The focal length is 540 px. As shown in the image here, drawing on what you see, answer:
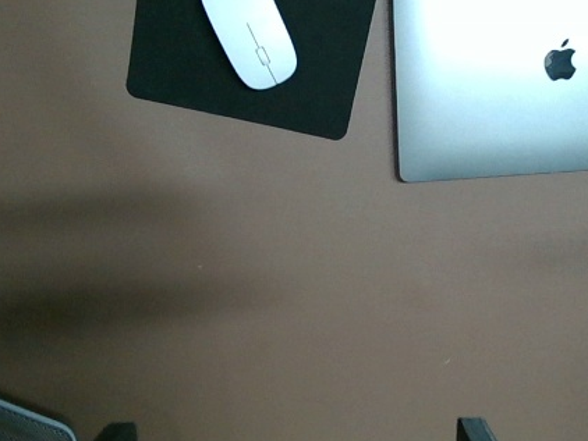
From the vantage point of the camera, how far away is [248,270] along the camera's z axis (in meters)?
0.548

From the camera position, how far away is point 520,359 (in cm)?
56.4

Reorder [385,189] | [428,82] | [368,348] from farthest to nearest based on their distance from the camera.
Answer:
[368,348] > [385,189] > [428,82]

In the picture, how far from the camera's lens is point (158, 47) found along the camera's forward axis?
496 mm

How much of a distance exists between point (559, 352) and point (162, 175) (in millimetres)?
453

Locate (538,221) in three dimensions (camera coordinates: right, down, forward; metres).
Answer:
(0.246, 0.001, 0.525)

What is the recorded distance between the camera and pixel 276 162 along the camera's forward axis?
0.519m

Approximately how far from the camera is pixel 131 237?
21.38 inches

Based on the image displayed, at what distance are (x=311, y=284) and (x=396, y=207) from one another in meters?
0.116

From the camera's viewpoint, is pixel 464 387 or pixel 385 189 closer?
pixel 385 189

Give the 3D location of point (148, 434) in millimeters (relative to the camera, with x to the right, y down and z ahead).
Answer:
(-159, 236, 600)

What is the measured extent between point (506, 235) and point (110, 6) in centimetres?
42.9

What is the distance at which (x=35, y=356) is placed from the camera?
58.0 centimetres

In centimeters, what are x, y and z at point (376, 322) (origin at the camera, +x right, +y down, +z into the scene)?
(8.7, 10.6, 55.8)

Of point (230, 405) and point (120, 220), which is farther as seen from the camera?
point (230, 405)

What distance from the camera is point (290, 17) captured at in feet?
1.593

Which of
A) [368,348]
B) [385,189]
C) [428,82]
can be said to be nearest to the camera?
[428,82]

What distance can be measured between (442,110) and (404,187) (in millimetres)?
80

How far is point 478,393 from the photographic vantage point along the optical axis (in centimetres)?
57.6

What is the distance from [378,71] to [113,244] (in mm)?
305

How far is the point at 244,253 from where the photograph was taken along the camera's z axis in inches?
21.40

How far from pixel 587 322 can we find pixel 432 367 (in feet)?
0.565

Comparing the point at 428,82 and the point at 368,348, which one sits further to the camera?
the point at 368,348
